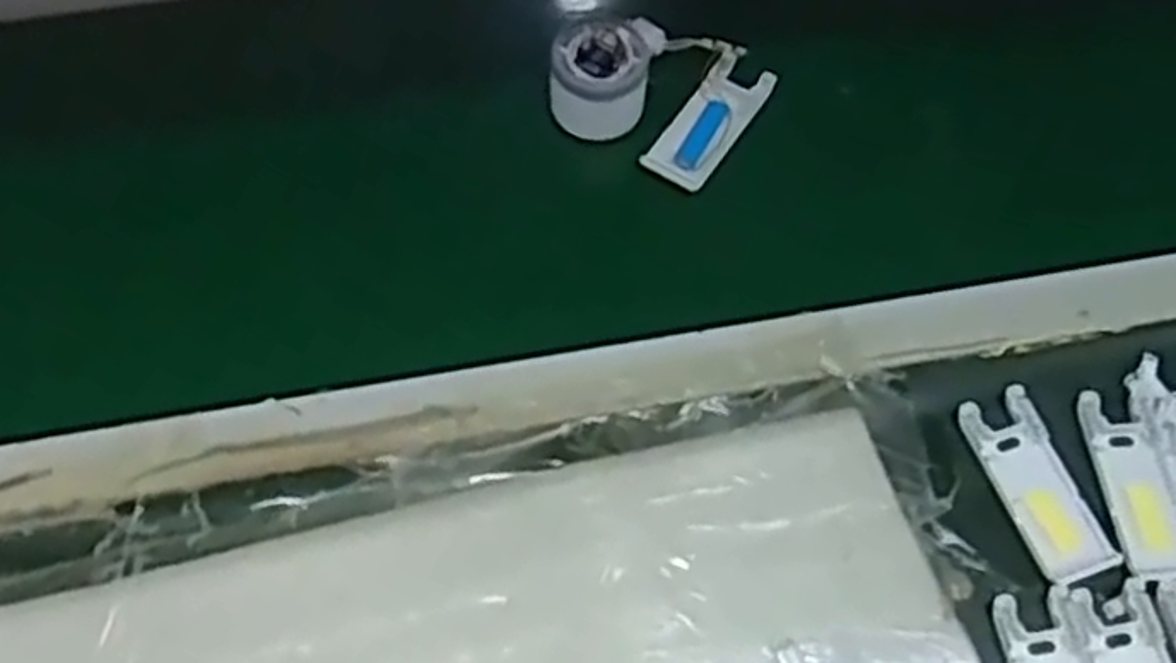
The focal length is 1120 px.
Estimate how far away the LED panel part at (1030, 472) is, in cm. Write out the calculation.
Opposite edges: (970, 400), (1075, 581)
Physical size ≈ 11.1 cm
Apparent size = √((1075 − 970)² + (581 − 400)²) = 209 px
Depth = focal length × physical size / apparent size = 1120 × 11.1 / 209 = 59.5 cm
